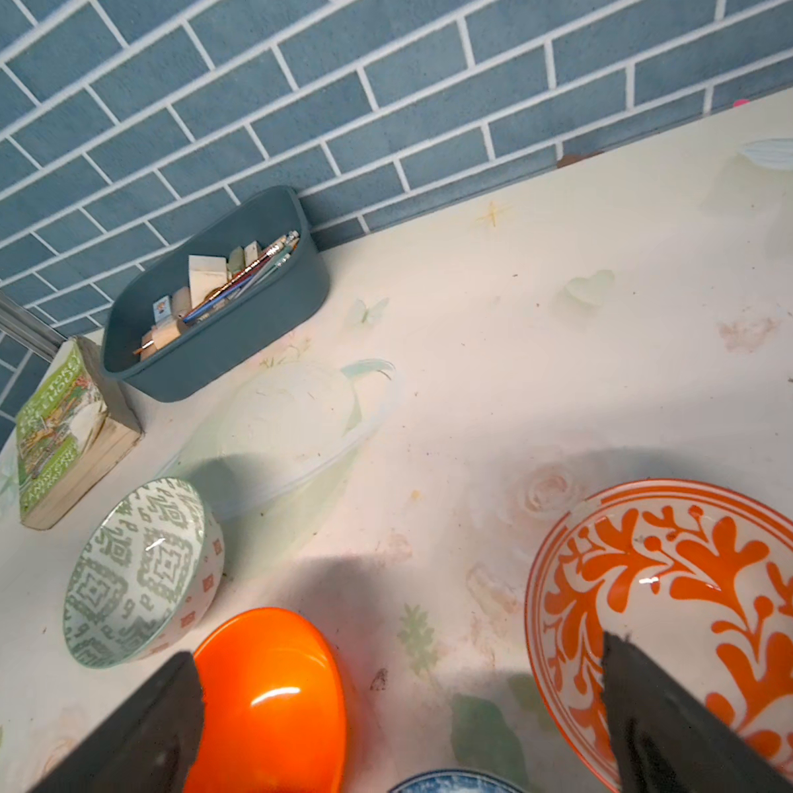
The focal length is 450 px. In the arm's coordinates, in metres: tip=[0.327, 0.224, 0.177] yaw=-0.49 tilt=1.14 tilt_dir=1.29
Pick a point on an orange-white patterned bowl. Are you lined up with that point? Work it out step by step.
Orange-white patterned bowl: at (673, 566)
Spot straight below the gripper: (537, 720)
Gap right in the image: about 0.078 m
Gap up in the image: about 0.056 m
Image right, in the arm's axes = (cos(yaw), sin(yaw)) = (cos(-0.49), sin(-0.49)) = (0.882, -0.471)
Image up, in the arm's axes = (-sin(yaw), cos(yaw)) = (0.471, 0.882)
Move = gap right * image right + gap up * image up = 0.078 * (0.882, -0.471) + 0.056 * (0.471, 0.882) = (0.095, 0.013) m
Target = tip + move = (0.327, 0.224) + (0.095, 0.013) = (0.422, 0.237) m
Distance to move = sqrt(0.095^2 + 0.013^2) = 0.096 m
Lined up (within 0.02 m)? 0.096 >= 0.02, so no
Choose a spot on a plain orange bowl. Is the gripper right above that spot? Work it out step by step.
Plain orange bowl: at (273, 741)
Spot straight below the gripper: (537, 720)
Gap right in the image: about -0.141 m
Gap up in the image: about -0.008 m
Image right, in the arm's axes = (cos(yaw), sin(yaw)) = (cos(-0.49), sin(-0.49)) = (0.882, -0.471)
Image up, in the arm's axes = (-sin(yaw), cos(yaw)) = (0.471, 0.882)
Move = gap right * image right + gap up * image up = -0.141 * (0.882, -0.471) + (-0.008) * (0.471, 0.882) = (-0.128, 0.059) m
Target = tip + move = (0.327, 0.224) + (-0.128, 0.059) = (0.199, 0.283) m
Distance to move = sqrt((-0.128)^2 + 0.059^2) = 0.141 m
Lined up (within 0.02 m)? 0.141 >= 0.02, so no
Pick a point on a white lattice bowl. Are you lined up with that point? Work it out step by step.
White lattice bowl: at (145, 576)
Spot straight below the gripper: (537, 720)
Gap right in the image: about -0.263 m
Gap up in the image: about 0.085 m
Image right, in the arm's axes = (cos(yaw), sin(yaw)) = (cos(-0.49), sin(-0.49)) = (0.882, -0.471)
Image up, in the arm's axes = (-sin(yaw), cos(yaw)) = (0.471, 0.882)
Move = gap right * image right + gap up * image up = -0.263 * (0.882, -0.471) + 0.085 * (0.471, 0.882) = (-0.192, 0.199) m
Target = tip + move = (0.327, 0.224) + (-0.192, 0.199) = (0.135, 0.423) m
Distance to move = sqrt((-0.192)^2 + 0.199^2) = 0.277 m
Lined up (within 0.02 m)? 0.277 >= 0.02, so no
